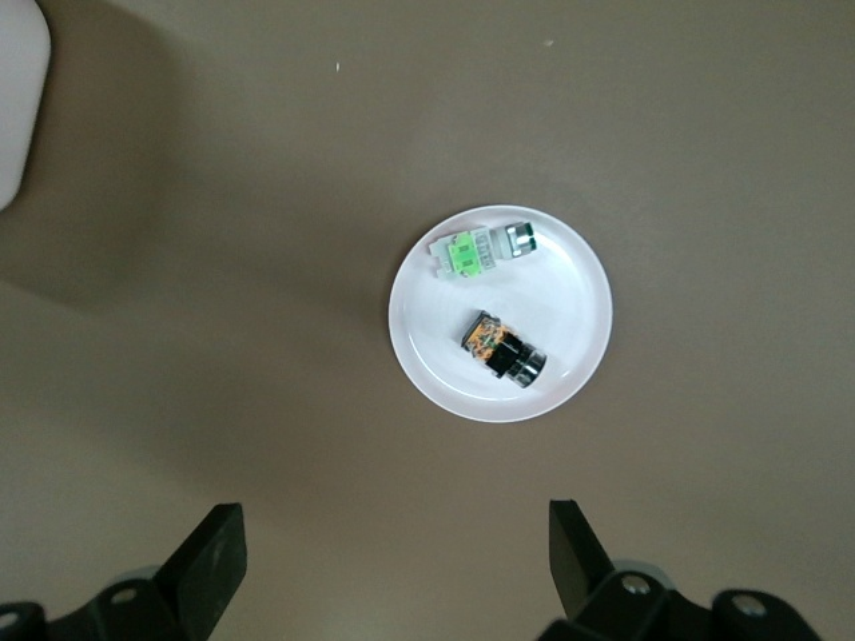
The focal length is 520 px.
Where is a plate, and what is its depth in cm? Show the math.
Pixel: (551, 294)
Opposite edges: (389, 313), (611, 313)
Apparent span = 611 - 389 = 222 px
Actual span: about 18.5 cm
Depth = focal length * actual span / apparent span = 520 * 18.5 / 222 = 43.3 cm
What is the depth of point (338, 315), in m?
0.455
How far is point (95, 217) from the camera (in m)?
0.449
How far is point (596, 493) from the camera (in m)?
0.476
